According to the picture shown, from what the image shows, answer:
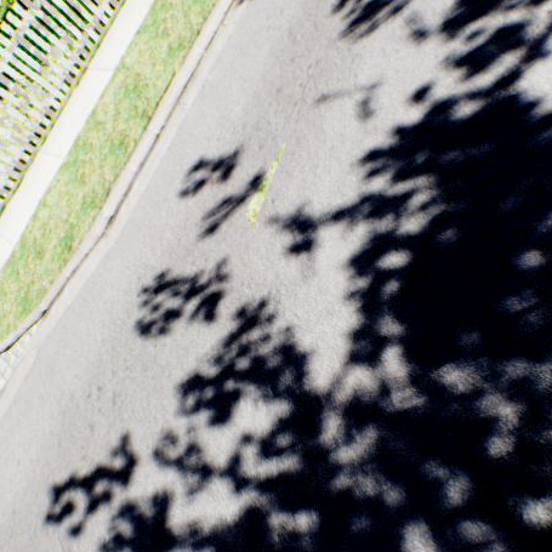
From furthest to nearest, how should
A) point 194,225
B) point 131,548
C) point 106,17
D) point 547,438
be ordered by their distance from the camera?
point 106,17
point 194,225
point 131,548
point 547,438

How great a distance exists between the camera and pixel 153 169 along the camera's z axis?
5.63m

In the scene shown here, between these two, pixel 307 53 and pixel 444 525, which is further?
pixel 307 53

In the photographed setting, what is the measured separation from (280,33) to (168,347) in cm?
409

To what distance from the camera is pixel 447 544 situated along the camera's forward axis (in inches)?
85.7

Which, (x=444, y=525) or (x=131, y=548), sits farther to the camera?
(x=131, y=548)

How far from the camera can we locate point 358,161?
3.68 metres

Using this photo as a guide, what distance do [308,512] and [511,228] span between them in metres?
2.52

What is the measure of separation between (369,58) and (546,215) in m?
2.51

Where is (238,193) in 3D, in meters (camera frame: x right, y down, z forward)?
(-0.40, -0.90, 4.46)

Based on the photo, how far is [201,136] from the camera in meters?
5.27

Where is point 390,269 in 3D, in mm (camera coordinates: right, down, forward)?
(926, -40, 3083)

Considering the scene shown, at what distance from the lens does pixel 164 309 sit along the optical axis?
440 centimetres

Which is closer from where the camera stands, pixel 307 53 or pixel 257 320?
pixel 257 320

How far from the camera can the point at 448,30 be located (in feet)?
12.1

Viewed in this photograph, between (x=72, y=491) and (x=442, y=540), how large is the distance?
3.77 metres

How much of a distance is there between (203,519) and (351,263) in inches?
98.2

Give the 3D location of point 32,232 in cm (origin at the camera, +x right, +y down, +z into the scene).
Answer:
(-394, -67, 672)

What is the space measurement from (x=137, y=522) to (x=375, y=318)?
287cm

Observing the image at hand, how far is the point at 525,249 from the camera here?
2.58 metres

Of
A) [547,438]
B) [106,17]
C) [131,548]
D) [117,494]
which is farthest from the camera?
[106,17]

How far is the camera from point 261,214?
414 centimetres

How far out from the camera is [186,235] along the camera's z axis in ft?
15.4
